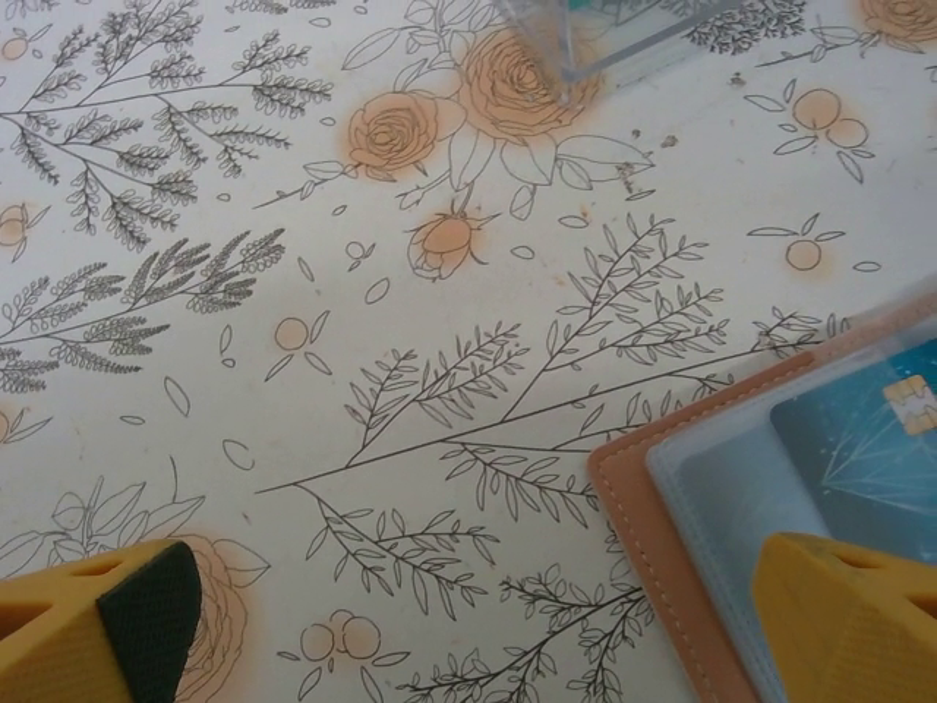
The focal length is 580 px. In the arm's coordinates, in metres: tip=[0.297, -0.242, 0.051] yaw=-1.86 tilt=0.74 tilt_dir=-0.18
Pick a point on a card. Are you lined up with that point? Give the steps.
Card: at (879, 440)
Going straight down, the gripper lands at: (494, 554)
Error right in the picture ≈ 0.083 m
Error up in the picture ≈ 0.022 m
Picture right, in the arm's axes = (cos(yaw), sin(yaw)) = (cos(-1.86), sin(-1.86)) = (-0.285, -0.958)
Picture up, in the arm's axes = (-sin(yaw), cos(yaw)) = (0.958, -0.285)
Move = error right × picture right + error up × picture up = 0.083 × (-0.285, -0.958) + 0.022 × (0.958, -0.285) = (-0.003, -0.086) m
Goal = tip + move = (0.297, -0.242) + (-0.003, -0.086) = (0.294, -0.328) m
Distance to move = √((-0.003)² + (-0.086)²) = 0.086 m
Lined up (within 0.02 m)? 0.086 ≥ 0.02, so no
